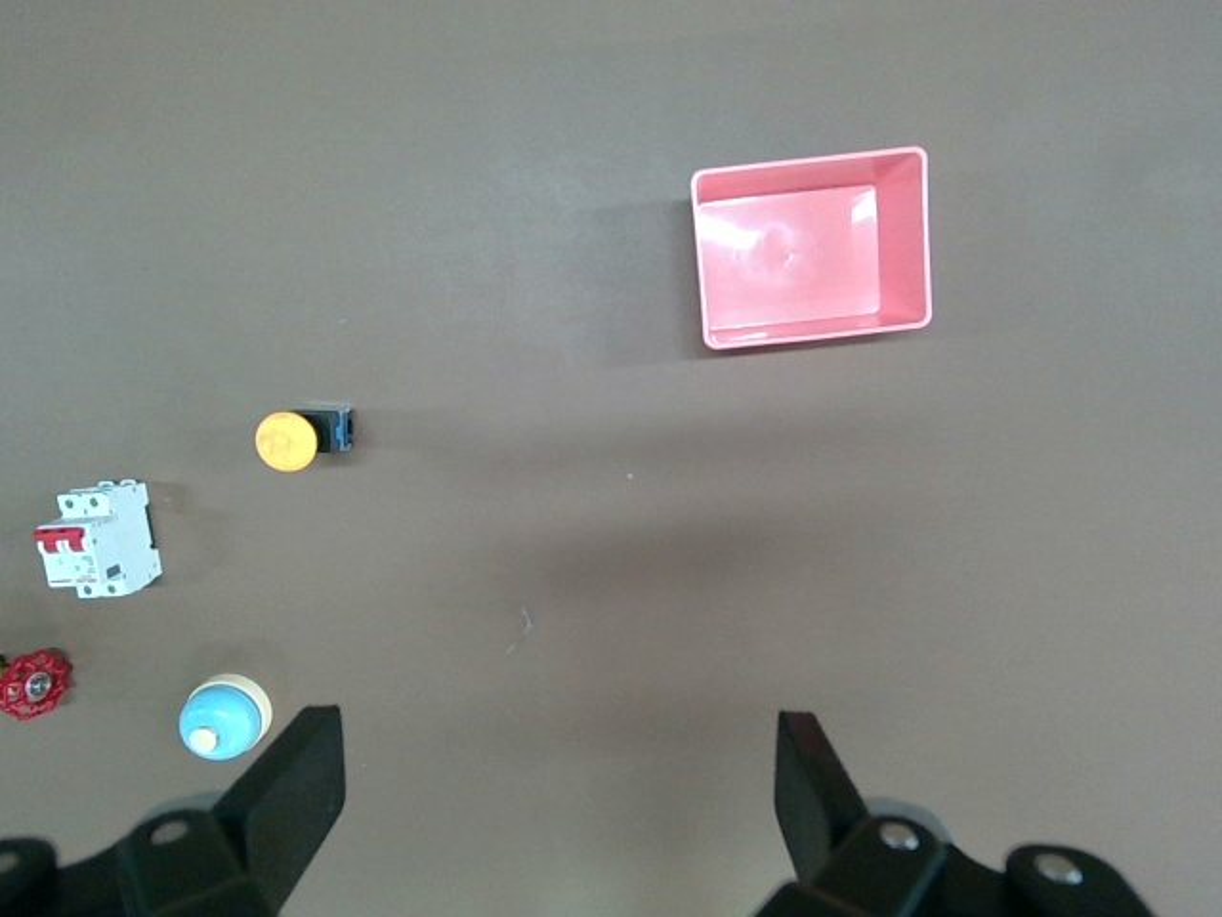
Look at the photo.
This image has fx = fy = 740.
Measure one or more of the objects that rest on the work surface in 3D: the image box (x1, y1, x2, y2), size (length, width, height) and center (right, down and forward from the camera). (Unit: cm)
- white circuit breaker: [34, 480, 162, 598]; [7.8, 4.4, 7.0]; [-36.2, 5.6, 52.7] cm
- pink plastic tray: [691, 147, 932, 350]; [13.8, 11.4, 5.9]; [13.1, -13.7, 49.4] cm

